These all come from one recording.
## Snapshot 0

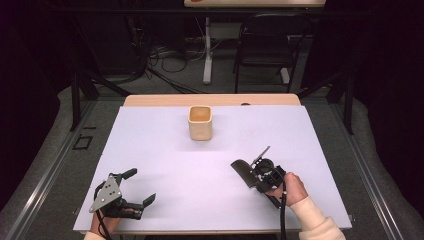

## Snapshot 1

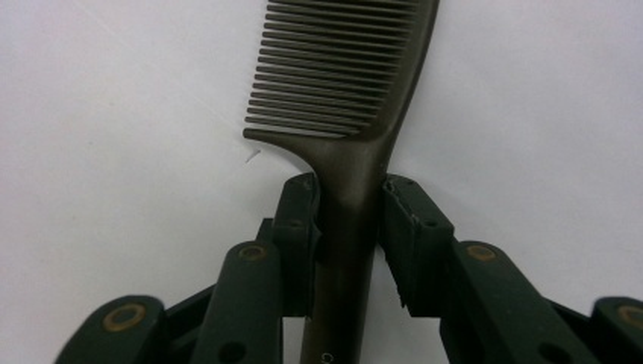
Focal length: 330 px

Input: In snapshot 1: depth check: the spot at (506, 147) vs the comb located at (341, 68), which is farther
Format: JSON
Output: {"estimate": "spot at (506, 147)"}
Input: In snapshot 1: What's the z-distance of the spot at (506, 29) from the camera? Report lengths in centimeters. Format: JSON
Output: {"estimate_cm": 10.7}
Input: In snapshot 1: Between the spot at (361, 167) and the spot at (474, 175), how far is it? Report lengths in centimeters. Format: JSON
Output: {"estimate_cm": 5.0}
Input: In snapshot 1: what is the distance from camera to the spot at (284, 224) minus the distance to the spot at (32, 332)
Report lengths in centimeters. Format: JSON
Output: {"estimate_cm": -4.3}
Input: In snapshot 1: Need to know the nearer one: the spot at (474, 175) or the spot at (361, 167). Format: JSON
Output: {"estimate": "spot at (361, 167)"}
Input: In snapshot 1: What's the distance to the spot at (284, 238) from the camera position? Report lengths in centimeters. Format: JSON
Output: {"estimate_cm": 7.1}
